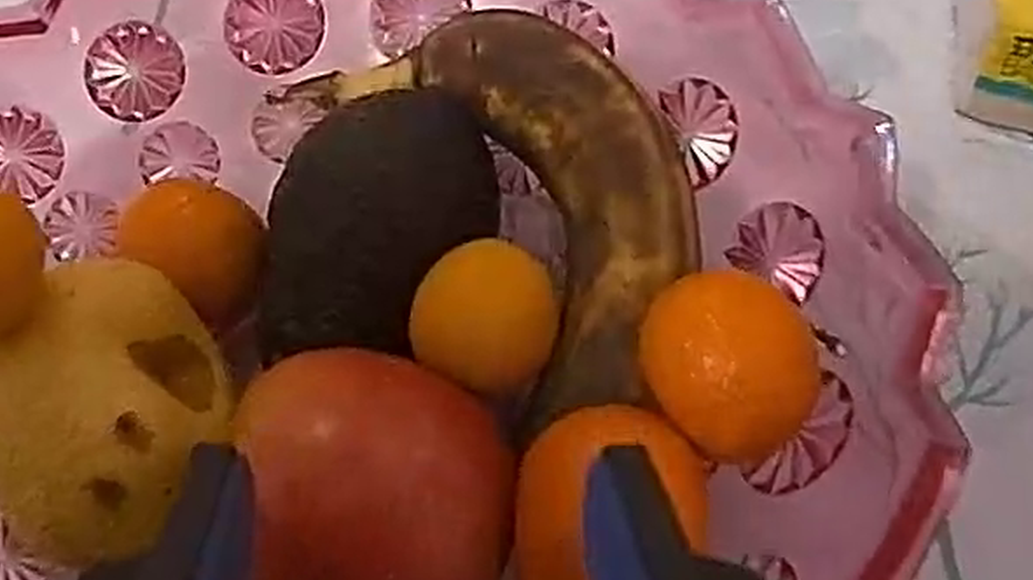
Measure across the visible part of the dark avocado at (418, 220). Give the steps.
Physical span: about 5.6 cm
Opposite edges: (268, 230), (500, 216)
Apparent span = sqrt((500 - 268)^2 + (230 - 216)^2) = 232 px
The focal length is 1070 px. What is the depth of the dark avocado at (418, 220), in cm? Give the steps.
Depth = focal length * physical span / apparent span = 1070 * 5.6 / 232 = 25.8 cm
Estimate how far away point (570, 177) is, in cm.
24.7
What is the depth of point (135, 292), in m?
0.232
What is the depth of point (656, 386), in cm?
20.2
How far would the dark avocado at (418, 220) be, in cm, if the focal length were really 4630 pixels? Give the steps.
Depth = focal length * physical span / apparent span = 4630 * 5.6 / 232 = 111.8 cm
